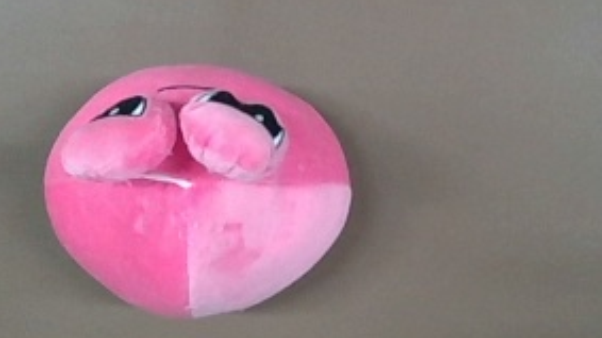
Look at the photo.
1. Which half of the photo would a careless crop have to discard to lose the toy, right or left?
(1) right
(2) left
2
2. Suppose the toy and a cup placed at the exact middle of the image trade positions. Which way does the toy travel, left or right?
(1) left
(2) right
2
